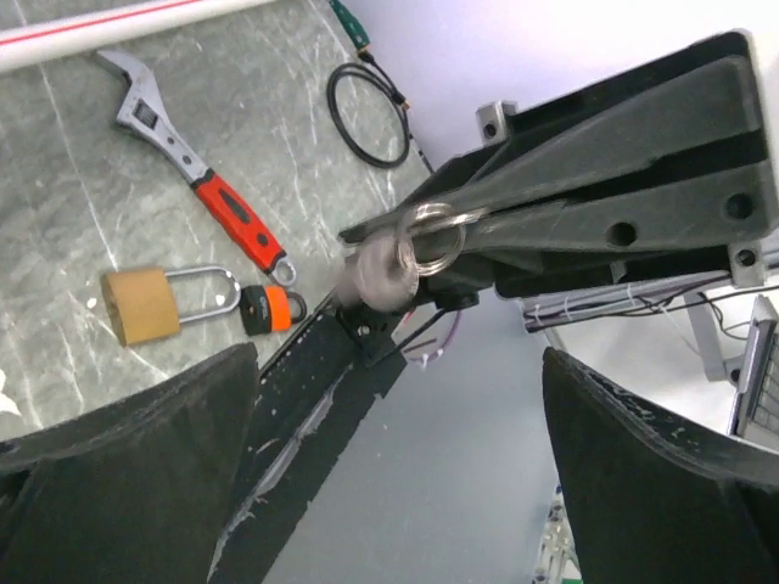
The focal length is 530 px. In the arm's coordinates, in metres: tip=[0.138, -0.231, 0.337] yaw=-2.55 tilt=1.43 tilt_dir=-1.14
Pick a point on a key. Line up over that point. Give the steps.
Key: at (382, 275)
Where the gripper would land: (35, 465)
Offset right in the picture ≈ -0.010 m, after correcting for the viewing angle (in raw pixels, the point is right of the landing spot)
Offset up in the picture ≈ 0.020 m
Picture right, in the arm's axes = (cos(yaw), sin(yaw)) = (cos(-2.55), sin(-2.55)) = (-0.830, -0.558)
Picture up, in the arm's axes = (-sin(yaw), cos(yaw)) = (0.558, -0.830)
Move = offset right * picture right + offset up * picture up = -0.010 * (-0.830, -0.558) + 0.020 * (0.558, -0.830) = (0.019, -0.011) m
Target = tip + move = (0.138, -0.231) + (0.019, -0.011) = (0.157, -0.242) m
Length of the move = sqrt(0.019^2 + (-0.011)^2) = 0.022 m
Lined up to begin with (within 0.02 m)? 0.022 >= 0.02, so no
